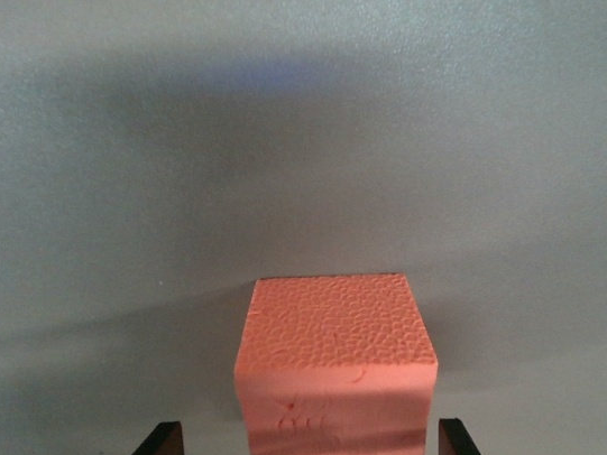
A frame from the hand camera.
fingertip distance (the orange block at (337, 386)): 1.9 in.
